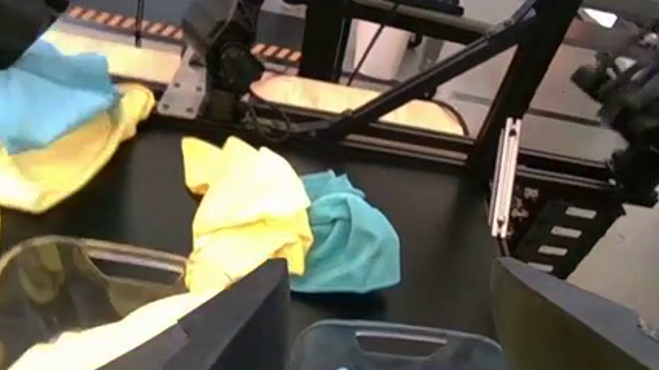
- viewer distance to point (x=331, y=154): 0.683m.
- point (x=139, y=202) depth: 0.563m.
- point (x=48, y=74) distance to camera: 0.563m.
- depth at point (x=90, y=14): 2.505m.
